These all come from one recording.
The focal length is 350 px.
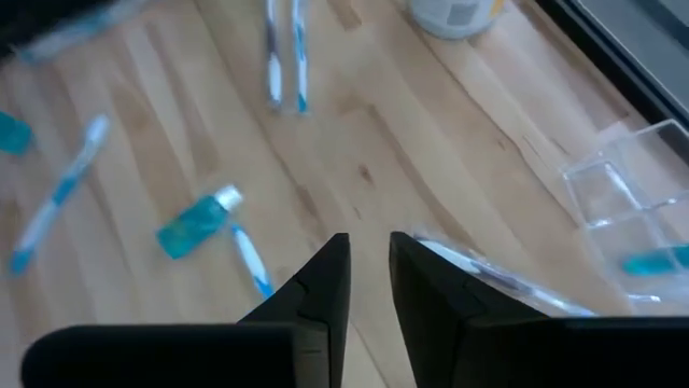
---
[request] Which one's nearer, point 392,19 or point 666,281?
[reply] Point 666,281
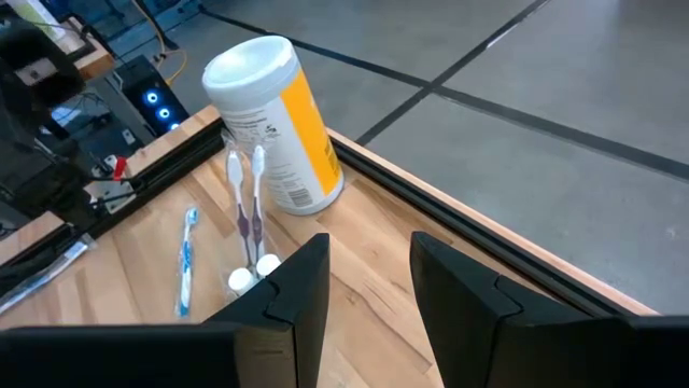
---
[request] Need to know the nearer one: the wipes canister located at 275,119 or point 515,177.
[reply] The wipes canister located at 275,119
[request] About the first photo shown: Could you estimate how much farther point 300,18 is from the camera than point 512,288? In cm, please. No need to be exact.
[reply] Approx. 10 centimeters
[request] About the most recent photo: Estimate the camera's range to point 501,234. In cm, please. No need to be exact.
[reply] Approx. 38 centimeters
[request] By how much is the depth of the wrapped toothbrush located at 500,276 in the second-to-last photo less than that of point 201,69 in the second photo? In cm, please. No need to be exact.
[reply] 277 centimeters
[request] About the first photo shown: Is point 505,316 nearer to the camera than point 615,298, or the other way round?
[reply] Point 505,316
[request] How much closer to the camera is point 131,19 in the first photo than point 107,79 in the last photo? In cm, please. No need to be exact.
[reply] 97 centimeters
